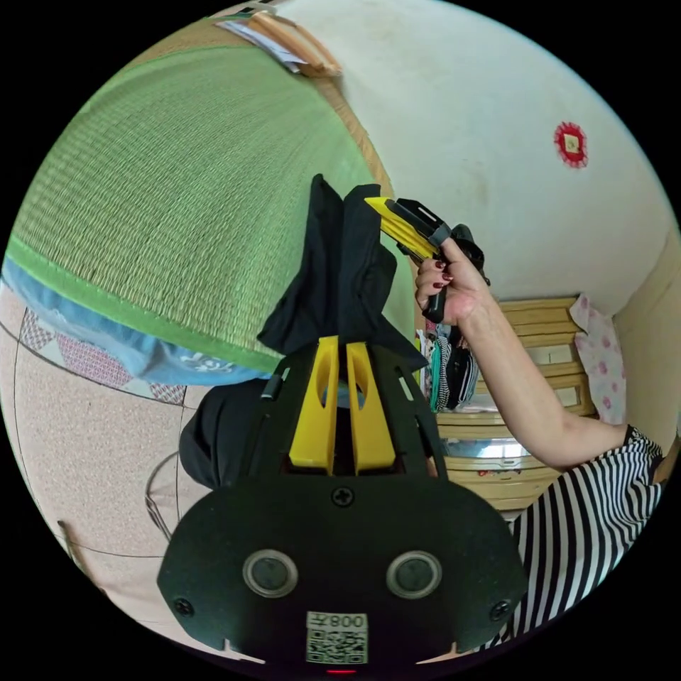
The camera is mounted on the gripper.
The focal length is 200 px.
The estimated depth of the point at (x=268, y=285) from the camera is 0.184 m.
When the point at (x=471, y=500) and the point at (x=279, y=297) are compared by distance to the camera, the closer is the point at (x=471, y=500).
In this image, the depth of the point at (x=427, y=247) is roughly 0.241 m.
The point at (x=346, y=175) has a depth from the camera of 0.387 m.
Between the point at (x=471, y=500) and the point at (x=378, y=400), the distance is 0.053 m.
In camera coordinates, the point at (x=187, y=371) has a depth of 0.174 m.
